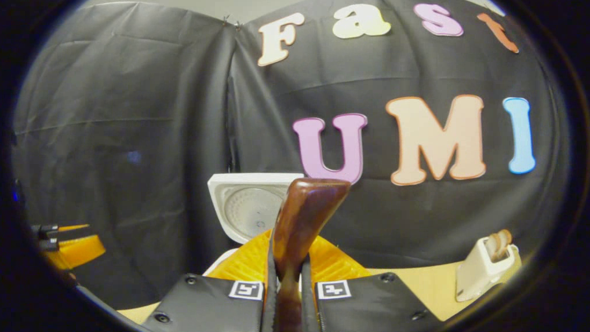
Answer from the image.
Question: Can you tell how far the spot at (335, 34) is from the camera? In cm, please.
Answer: 52.3 cm

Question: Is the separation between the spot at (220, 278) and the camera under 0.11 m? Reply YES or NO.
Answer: YES

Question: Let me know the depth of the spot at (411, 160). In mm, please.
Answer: 503 mm

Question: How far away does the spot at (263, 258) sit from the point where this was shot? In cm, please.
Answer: 9.7 cm

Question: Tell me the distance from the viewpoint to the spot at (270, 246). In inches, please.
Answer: 4.3 in

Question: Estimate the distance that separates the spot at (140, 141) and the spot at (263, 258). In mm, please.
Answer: 769 mm

